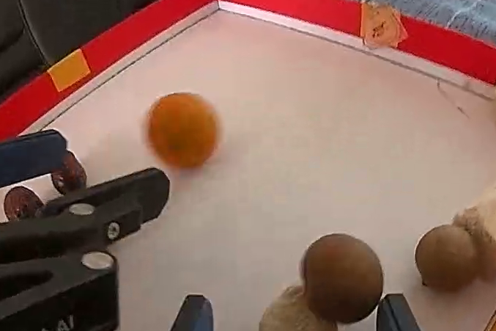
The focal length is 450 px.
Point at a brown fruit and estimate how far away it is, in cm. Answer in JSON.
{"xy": [339, 268], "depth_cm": 11.9}
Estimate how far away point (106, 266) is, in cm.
9.1
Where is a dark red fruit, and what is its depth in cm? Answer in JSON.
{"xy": [70, 178], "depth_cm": 18.6}
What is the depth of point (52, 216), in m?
0.106
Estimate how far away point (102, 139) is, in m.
0.222
